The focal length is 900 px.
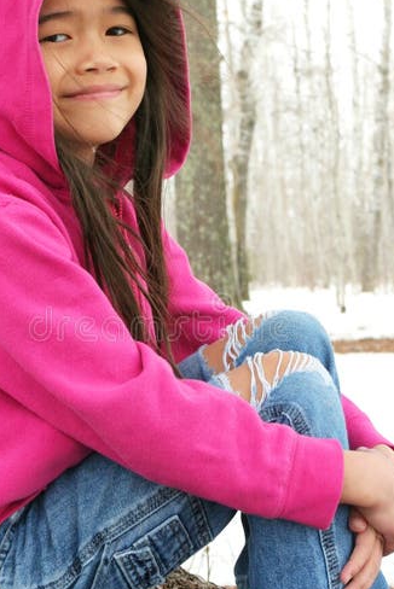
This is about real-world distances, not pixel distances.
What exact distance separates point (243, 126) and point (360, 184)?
1307 centimetres

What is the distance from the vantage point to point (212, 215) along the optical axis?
7892 mm

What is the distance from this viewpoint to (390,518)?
142cm

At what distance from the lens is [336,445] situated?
1363mm

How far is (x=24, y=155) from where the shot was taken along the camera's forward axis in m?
1.53

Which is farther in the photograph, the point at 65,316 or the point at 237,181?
the point at 237,181

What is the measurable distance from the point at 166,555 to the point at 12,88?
2.60 feet

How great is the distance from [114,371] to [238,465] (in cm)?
23

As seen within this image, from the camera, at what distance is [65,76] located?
65.0 inches

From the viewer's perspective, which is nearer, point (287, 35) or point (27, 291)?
point (27, 291)

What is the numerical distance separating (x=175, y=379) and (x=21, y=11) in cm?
66

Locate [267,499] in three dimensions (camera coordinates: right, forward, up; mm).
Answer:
(102, 1301, -296)

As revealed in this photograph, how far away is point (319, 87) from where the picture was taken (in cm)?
2484

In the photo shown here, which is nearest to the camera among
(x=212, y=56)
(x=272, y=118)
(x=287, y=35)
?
(x=212, y=56)

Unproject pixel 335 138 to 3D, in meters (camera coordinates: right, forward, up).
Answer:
(2.87, 18.95, 3.25)

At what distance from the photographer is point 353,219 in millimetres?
31073

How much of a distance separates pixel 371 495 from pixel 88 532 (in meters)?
0.44

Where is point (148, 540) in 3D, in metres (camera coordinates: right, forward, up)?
(-0.07, 1.35, -0.37)

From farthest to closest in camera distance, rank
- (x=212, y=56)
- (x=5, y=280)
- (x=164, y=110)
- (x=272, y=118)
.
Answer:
(x=272, y=118) > (x=212, y=56) > (x=164, y=110) > (x=5, y=280)

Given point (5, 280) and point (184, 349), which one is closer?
point (5, 280)

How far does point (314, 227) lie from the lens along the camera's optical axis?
91.5ft

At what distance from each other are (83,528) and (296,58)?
22949 millimetres

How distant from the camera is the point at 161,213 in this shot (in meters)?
1.91
